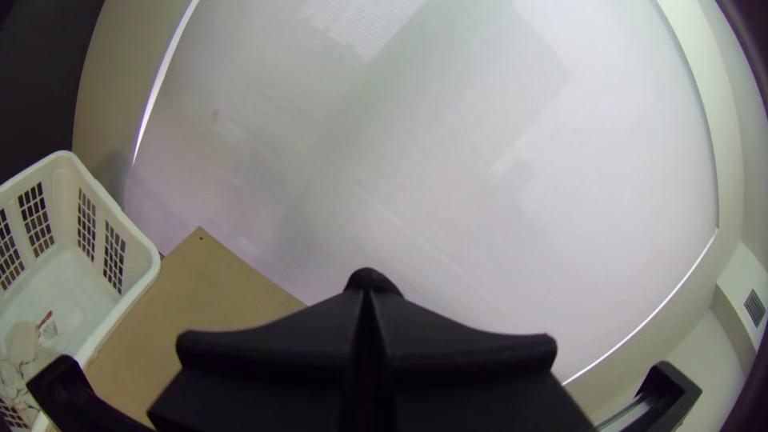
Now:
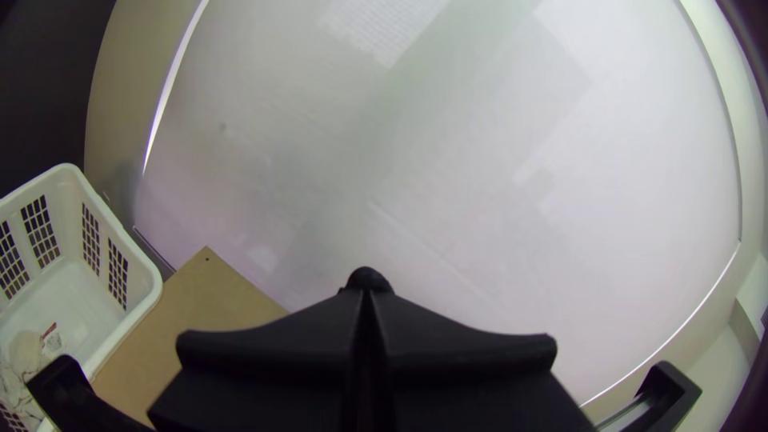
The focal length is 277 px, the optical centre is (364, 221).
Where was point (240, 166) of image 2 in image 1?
[231, 151]
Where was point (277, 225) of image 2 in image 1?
[266, 206]
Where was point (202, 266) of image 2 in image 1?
[196, 244]
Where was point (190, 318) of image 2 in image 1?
[187, 294]
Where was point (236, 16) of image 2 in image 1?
[229, 10]
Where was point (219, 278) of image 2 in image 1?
[213, 256]
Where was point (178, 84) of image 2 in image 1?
[171, 74]
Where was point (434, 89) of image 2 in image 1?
[413, 79]
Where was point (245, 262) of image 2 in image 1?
[234, 244]
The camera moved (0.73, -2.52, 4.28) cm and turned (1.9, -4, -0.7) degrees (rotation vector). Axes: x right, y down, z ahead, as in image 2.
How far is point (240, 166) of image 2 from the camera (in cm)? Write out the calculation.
Same point in image 1: (231, 151)
Lens distortion: too large to triangulate
Estimated depth ≈ 55.7 cm
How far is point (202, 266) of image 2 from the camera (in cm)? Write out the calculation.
Same point in image 1: (196, 244)
Lens distortion: too large to triangulate
Estimated depth ≈ 46.1 cm
